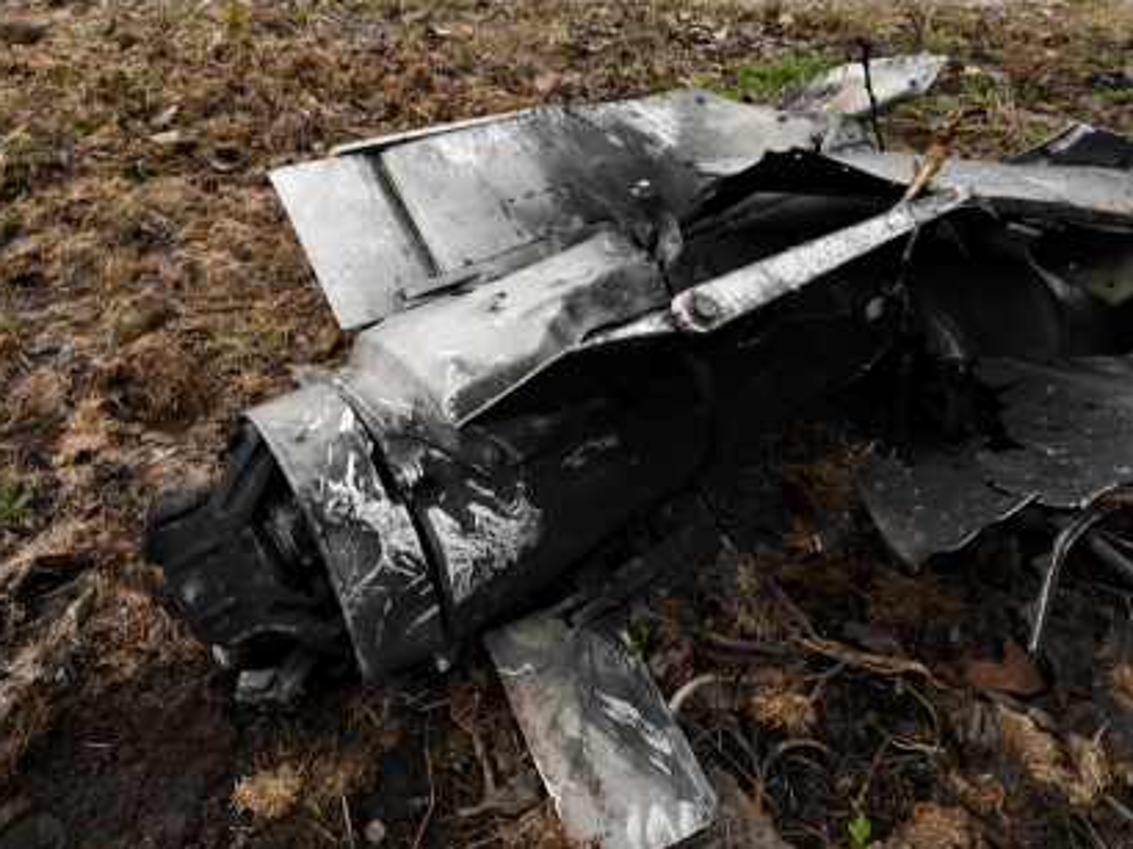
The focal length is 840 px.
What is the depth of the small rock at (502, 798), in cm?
143.0
